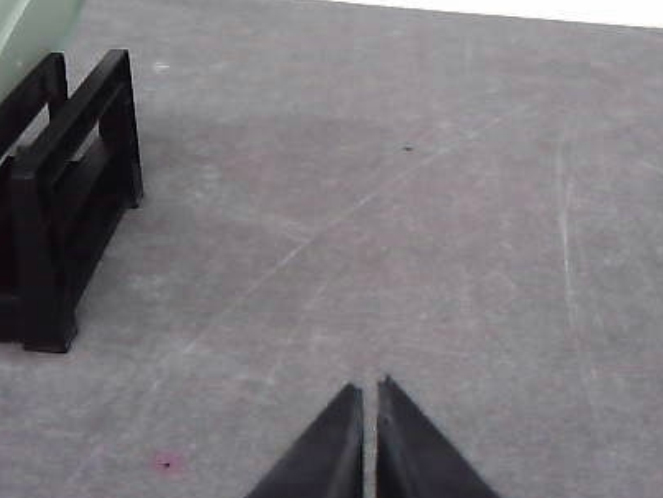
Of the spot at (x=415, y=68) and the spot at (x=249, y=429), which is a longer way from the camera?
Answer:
the spot at (x=415, y=68)
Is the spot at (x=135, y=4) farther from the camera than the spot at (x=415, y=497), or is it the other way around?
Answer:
the spot at (x=135, y=4)
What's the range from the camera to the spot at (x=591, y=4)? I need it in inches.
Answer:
around 26.3 inches
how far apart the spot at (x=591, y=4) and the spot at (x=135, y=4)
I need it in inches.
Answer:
around 16.0 inches
